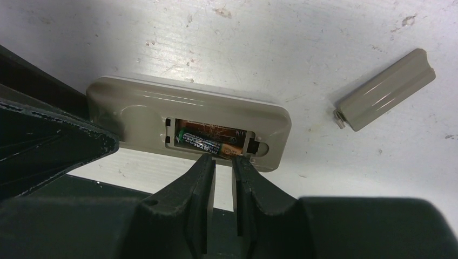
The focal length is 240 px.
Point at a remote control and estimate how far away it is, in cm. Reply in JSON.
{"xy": [141, 106], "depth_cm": 14.2}
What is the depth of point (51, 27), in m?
0.144
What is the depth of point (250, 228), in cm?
7.1
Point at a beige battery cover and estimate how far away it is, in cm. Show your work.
Pixel: (386, 88)
Endpoints: (374, 76), (394, 106)
Apparent span = √((394 - 374)² + (106 - 76)²) = 36 px
True span ≈ 2.3 cm
Depth = focal length × true span / apparent span = 240 × 2.3 / 36 = 15.3 cm
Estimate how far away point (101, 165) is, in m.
0.197
